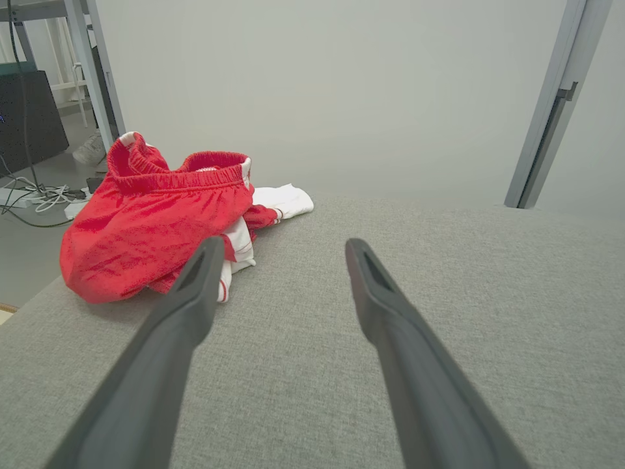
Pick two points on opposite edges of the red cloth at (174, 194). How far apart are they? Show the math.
True size ≈ 18.8 cm
Endpoints: (60, 267), (239, 153)
Size in pixels = √((239 - 60)² + (267 - 153)²) = 212 px
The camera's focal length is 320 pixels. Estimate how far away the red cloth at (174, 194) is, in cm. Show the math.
Depth = focal length · true size / size in pixels = 320 · 18.8 / 212 = 28.4 cm
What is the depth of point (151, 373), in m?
0.064
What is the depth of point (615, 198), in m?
0.638
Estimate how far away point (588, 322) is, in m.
0.242
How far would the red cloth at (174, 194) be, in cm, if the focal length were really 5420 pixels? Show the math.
Depth = focal length · true size / size in pixels = 5420 · 18.8 / 212 = 480.6 cm
